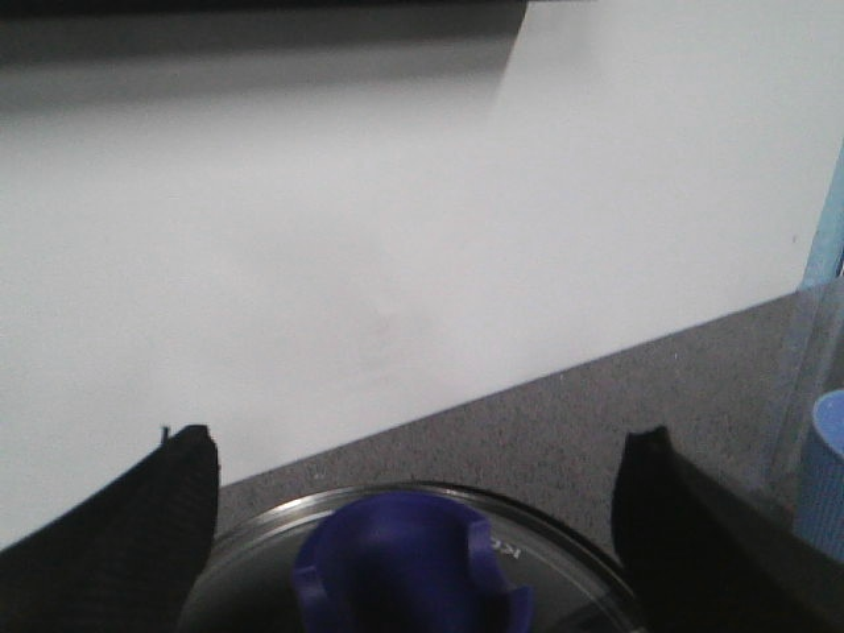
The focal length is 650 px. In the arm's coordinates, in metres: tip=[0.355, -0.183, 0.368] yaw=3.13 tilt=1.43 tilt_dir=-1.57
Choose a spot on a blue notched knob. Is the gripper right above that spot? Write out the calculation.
Blue notched knob: pixel (408, 567)
Where the gripper would land: below the image
Error right in the image ≈ -0.004 m
Error up in the image ≈ 0.034 m
Image right, in the arm's axes = (cos(yaw), sin(yaw)) = (cos(3.13), sin(3.13)) = (-1.000, 0.012)
Image up, in the arm's axes = (-sin(yaw), cos(yaw)) = (-0.012, -1.000)
Move = error right × image right + error up × image up = -0.004 × (-1.000, 0.012) + 0.034 × (-0.012, -1.000) = (0.004, -0.034) m
Goal = tip + move = (0.355, -0.183) + (0.004, -0.034) = (0.359, -0.217) m
Length of the move = √(0.004² + (-0.034)²) = 0.034 m
Lined up (within 0.02 m)? 0.034 ≥ 0.02, so no
